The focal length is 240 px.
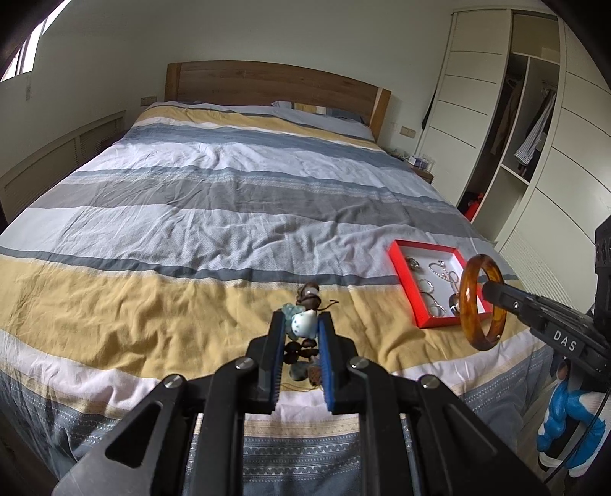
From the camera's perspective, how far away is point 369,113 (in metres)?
1.682

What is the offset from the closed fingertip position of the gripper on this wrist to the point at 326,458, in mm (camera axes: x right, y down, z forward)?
(26, 184, 54)

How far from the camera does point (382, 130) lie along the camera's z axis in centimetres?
185.1

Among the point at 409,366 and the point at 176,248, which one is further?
the point at 176,248

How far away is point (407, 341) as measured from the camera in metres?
0.337

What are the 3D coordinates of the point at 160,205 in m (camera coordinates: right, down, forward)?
(-0.327, -0.121, 0.463)

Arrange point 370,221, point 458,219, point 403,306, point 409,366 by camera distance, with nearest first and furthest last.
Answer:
point 409,366, point 403,306, point 370,221, point 458,219

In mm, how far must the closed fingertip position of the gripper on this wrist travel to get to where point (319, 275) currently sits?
281

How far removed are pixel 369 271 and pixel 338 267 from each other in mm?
66

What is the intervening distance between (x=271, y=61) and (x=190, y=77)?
65.6 centimetres

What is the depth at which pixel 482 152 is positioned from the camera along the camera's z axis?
121.9 centimetres

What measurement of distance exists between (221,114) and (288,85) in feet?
2.090

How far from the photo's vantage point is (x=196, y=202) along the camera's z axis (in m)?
0.502

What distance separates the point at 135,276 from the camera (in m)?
0.309

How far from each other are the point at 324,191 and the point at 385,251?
0.285 metres

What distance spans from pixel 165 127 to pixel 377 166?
119.4 cm

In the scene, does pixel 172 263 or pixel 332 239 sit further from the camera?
pixel 332 239

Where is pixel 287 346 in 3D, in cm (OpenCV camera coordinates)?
(-0.7, 4.3, 10.7)

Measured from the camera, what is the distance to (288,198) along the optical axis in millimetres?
600

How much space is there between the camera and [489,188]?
4.116 ft

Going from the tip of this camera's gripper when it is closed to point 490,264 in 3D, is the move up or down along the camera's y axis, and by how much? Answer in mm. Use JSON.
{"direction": "up", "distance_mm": 29}

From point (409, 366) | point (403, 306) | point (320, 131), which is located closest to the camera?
point (409, 366)

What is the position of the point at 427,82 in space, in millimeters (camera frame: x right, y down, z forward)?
(1176, -1646, 1517)

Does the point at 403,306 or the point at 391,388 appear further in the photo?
the point at 403,306

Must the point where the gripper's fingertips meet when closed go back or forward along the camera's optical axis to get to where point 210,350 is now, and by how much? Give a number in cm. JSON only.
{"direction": "forward", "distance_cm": 13.2}

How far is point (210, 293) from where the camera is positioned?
32.9 centimetres

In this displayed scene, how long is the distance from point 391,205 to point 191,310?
0.645m
